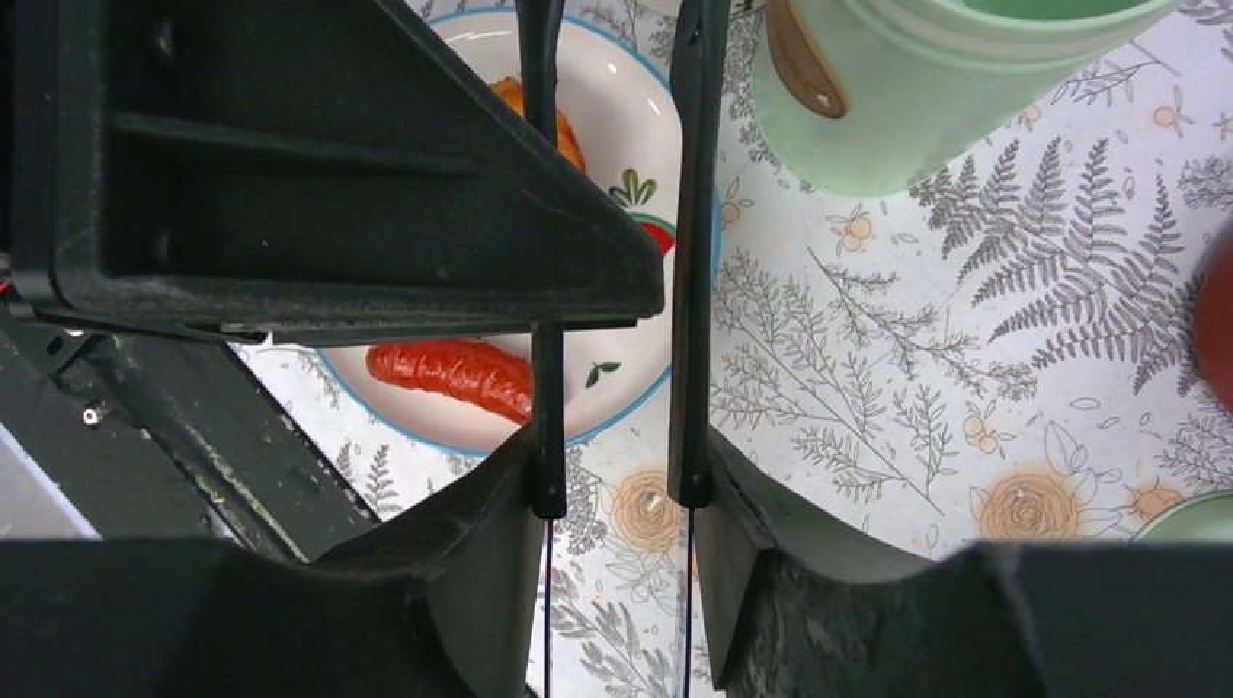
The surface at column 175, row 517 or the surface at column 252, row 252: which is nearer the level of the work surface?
The surface at column 175, row 517
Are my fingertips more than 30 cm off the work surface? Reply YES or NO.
NO
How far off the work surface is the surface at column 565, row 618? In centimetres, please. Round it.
Approximately 0 cm
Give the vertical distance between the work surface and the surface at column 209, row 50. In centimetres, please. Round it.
Approximately 22 cm
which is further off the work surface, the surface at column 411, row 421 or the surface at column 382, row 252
The surface at column 382, row 252
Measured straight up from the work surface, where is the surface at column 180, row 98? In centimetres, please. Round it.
Approximately 22 cm
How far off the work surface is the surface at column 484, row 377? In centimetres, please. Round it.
Approximately 3 cm
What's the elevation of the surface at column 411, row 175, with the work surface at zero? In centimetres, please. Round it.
Approximately 21 cm
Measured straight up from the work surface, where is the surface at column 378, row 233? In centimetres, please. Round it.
Approximately 21 cm
